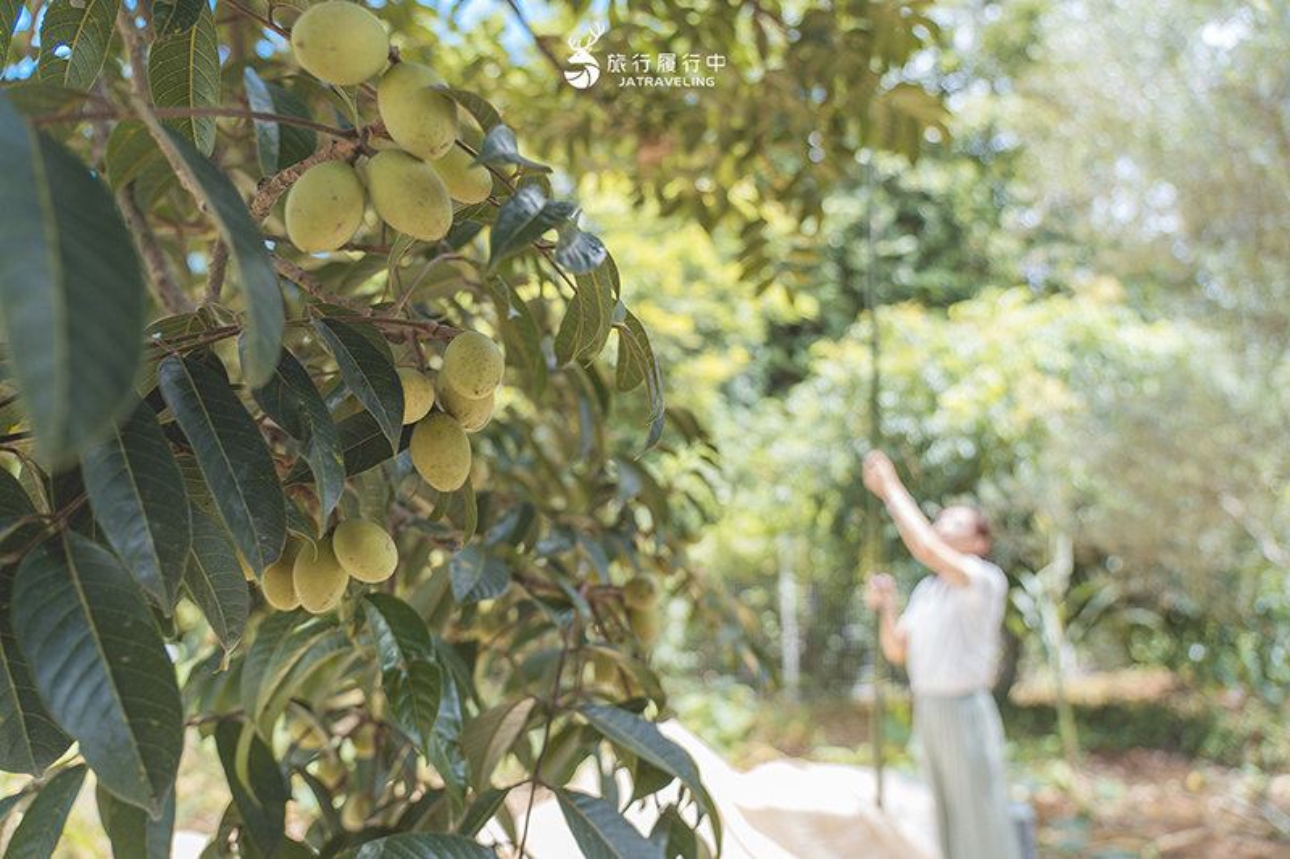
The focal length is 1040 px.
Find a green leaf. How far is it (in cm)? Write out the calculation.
Position in the image: (100, 666)
Edges: (49, 540), (158, 811)
Span in the image = sqrt((158 - 49)^2 + (811 - 540)^2) = 292 px
Physical span ≈ 13.0 cm
Depth = focal length * physical span / span in the image = 1040 * 13.0 / 292 = 46.3 cm
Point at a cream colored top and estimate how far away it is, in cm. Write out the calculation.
Position in the image: (955, 630)
Edges: (932, 693), (981, 560)
Span in the image = sqrt((981 - 932)^2 + (693 - 560)^2) = 142 px
Physical span ≈ 43.3 cm
Depth = focal length * physical span / span in the image = 1040 * 43.3 / 142 = 317.1 cm
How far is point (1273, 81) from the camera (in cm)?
456.0
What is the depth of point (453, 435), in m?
0.62
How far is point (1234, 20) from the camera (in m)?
4.71
